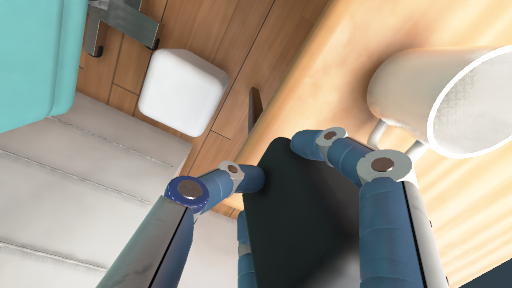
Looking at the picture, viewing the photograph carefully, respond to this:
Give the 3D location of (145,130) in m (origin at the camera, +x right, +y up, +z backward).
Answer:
(-0.565, 0.069, -0.961)

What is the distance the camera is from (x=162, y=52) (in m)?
0.618

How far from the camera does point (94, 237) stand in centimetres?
49.3

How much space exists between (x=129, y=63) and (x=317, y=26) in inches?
38.94

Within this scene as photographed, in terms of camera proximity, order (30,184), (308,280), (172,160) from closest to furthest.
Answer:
(308,280)
(30,184)
(172,160)

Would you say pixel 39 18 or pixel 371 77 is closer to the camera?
pixel 371 77

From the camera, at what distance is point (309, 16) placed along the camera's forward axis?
32.41 inches

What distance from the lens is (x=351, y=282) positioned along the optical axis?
0.068 m

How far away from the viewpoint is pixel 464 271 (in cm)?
39.1

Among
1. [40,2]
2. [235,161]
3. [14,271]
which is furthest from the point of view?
[14,271]

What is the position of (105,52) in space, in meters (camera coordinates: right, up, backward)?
(-0.692, 0.421, -0.864)

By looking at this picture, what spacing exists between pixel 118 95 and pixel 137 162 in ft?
1.400

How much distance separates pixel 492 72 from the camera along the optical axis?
0.518 ft

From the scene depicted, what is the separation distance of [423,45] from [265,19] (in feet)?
2.550

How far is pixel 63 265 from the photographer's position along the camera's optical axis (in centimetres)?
42.3

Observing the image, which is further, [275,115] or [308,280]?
[275,115]

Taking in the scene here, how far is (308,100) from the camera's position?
0.222 meters

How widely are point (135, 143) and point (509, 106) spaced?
1.025 meters

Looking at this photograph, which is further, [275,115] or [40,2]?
[40,2]

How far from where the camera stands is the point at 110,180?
2.115 ft

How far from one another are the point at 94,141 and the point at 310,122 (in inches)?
34.28

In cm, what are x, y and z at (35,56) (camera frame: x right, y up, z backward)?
(-37.9, 15.0, -32.3)

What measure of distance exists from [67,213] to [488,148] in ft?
2.629
